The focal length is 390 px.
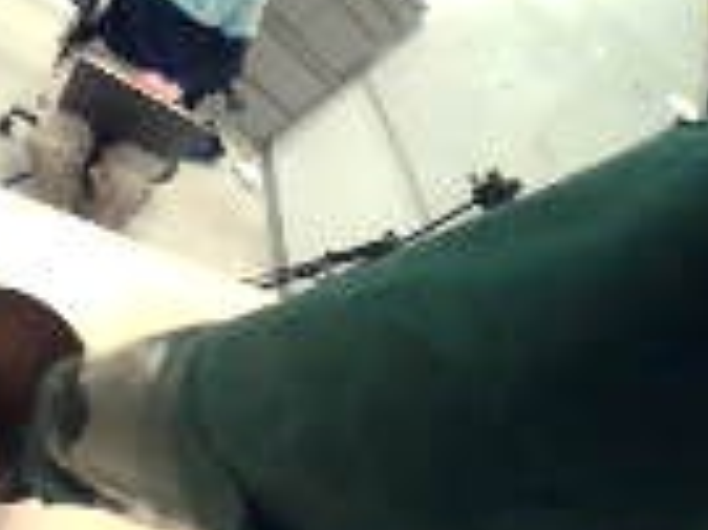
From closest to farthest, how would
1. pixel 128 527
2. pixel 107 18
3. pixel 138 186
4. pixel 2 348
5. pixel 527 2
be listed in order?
1. pixel 2 348
2. pixel 128 527
3. pixel 138 186
4. pixel 107 18
5. pixel 527 2

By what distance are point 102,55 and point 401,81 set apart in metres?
1.515

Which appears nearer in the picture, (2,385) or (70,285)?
(2,385)

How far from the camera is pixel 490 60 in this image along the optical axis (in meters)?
1.685

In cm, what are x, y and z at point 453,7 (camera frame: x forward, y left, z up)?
(190.8, -58.1, 138.1)

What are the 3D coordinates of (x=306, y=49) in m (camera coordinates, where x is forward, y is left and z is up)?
(2.029, 0.227, 1.207)

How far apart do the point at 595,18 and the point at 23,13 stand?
8.453ft

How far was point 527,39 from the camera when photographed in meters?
1.593

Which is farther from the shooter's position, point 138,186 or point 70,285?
point 138,186

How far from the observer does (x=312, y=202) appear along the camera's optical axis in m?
2.074

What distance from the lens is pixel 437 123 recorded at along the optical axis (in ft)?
5.787

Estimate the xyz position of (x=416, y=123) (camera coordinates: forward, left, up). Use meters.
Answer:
(1.837, -0.313, 0.675)

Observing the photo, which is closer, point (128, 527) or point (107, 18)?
point (128, 527)

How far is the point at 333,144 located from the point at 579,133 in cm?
124.2

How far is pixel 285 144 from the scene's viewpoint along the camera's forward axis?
237.4 cm

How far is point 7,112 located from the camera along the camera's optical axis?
99.2cm

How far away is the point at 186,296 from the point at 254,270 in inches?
53.70

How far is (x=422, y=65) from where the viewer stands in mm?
1928

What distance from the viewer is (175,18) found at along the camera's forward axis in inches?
35.09

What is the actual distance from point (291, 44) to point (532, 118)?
51.39 inches

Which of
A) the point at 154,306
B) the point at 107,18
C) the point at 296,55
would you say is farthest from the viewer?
the point at 296,55

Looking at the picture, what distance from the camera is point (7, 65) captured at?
1.092 metres

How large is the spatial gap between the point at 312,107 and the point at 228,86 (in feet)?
4.304
